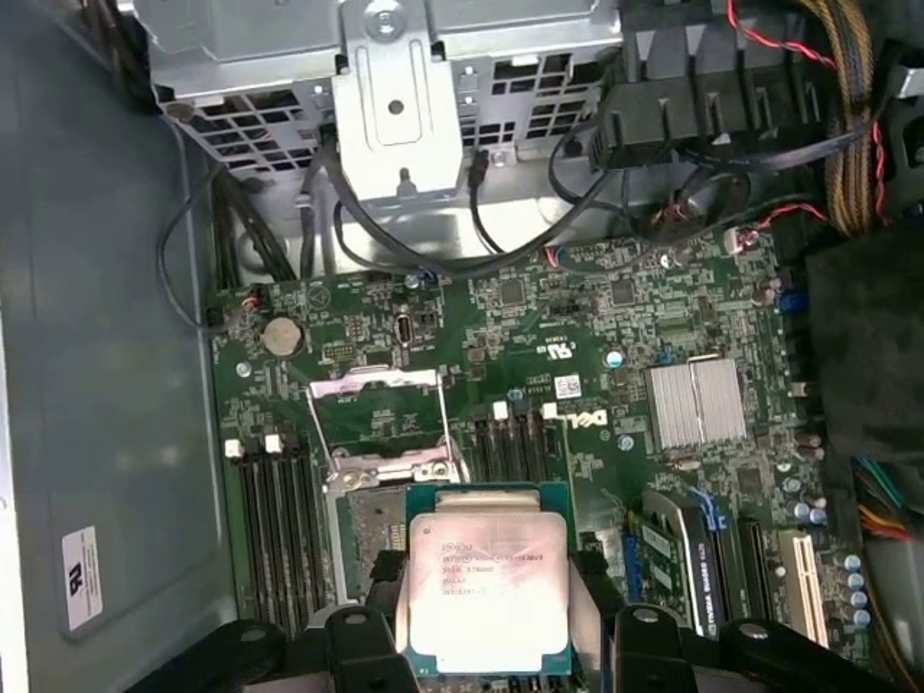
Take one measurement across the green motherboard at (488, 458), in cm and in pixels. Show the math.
Real size ≈ 30.3 cm
Edges: (225, 465), (816, 450)
Size in pixels = sqrt((816 - 225)^2 + (465 - 450)^2) = 591 px
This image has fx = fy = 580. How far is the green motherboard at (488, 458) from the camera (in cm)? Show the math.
Distance = focal length * real size / size in pixels = 580 * 30.3 / 591 = 29.7 cm
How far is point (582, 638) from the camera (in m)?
0.133
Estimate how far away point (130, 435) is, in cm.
22.6
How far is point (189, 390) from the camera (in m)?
0.281
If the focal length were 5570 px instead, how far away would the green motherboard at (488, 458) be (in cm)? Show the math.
Distance = focal length * real size / size in pixels = 5570 * 30.3 / 591 = 285.6 cm
